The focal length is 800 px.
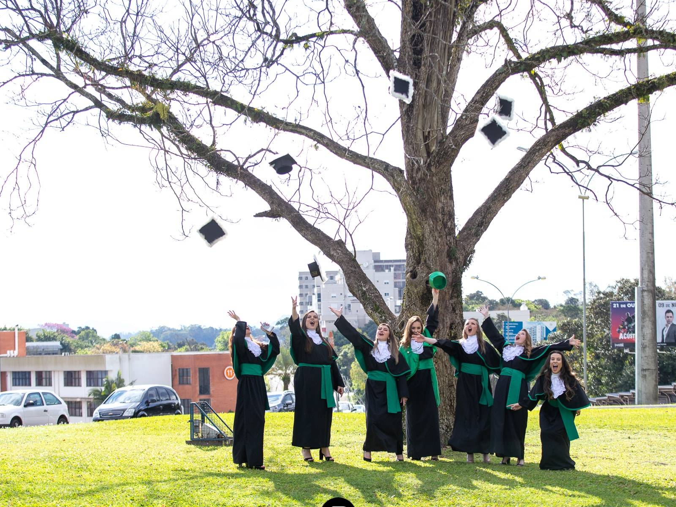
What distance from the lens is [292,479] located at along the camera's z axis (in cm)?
879

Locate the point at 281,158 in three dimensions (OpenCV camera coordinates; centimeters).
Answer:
(-90, -152, 1269)

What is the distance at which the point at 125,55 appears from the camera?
39.0ft

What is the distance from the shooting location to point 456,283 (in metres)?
12.3

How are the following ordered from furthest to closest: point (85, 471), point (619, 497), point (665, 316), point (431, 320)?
point (665, 316) → point (431, 320) → point (85, 471) → point (619, 497)

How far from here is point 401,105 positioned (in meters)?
12.8

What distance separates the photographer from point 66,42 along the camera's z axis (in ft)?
40.3

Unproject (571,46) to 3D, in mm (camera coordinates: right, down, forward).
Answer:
(3541, -3139, 12082)

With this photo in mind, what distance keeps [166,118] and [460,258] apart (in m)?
5.11

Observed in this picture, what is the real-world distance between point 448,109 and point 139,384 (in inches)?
1981

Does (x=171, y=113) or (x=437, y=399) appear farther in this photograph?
(x=171, y=113)

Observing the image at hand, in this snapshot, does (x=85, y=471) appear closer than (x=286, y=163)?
Yes

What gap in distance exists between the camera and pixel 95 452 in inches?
445

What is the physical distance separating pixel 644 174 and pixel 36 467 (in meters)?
11.2

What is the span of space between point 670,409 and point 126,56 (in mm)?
15460

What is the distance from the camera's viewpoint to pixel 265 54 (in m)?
12.1

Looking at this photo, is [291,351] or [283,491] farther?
[291,351]

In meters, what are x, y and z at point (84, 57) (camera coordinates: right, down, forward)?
(-3.94, -3.03, 12.33)

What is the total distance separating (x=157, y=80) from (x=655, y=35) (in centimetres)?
751

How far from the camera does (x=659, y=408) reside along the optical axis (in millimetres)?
20060

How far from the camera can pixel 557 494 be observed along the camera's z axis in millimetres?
7841

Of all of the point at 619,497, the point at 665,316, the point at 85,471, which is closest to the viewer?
the point at 619,497

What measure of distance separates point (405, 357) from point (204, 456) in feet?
10.3
